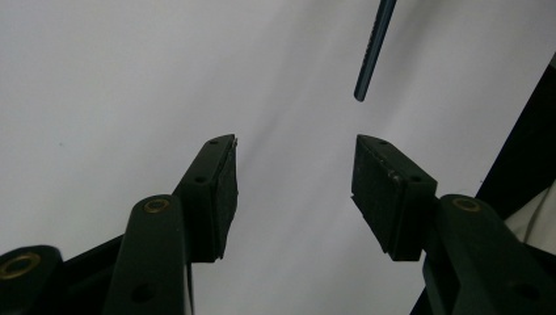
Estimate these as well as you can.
Q1. What's the range from the camera to the spot at pixel (101, 217)? Roughly is fine. Tell me briefly.
A1. 8 inches or so.

Q2. What's the range from the camera to the spot at pixel (192, 147)? Roughly is fine. Tell me briefly.
A2. 8 inches or so.

Q3. What's the range from the camera to the spot at pixel (338, 95)? Roughly is fine. Tell me briefly.
A3. 9 inches or so.

Q4. What's the range from the camera to the spot at pixel (222, 145)? Roughly is fine. Tell me briefly.
A4. 4 inches or so.

Q5. What's the range from the camera to the spot at pixel (198, 126)? Roughly is fine. Tell me briefly.
A5. 8 inches or so.

